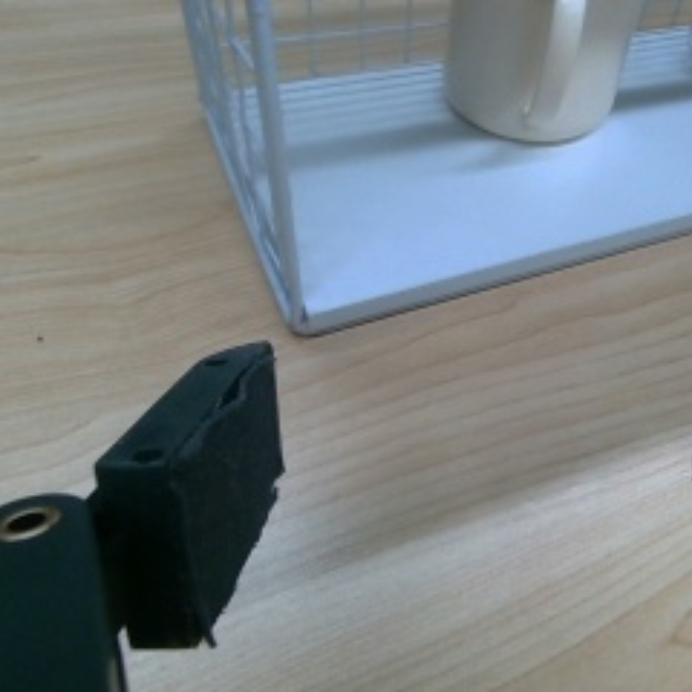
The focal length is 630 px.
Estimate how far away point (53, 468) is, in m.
0.192
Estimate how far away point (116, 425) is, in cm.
20.3
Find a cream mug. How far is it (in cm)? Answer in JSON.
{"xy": [537, 64], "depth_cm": 23.8}
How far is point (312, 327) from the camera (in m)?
0.225
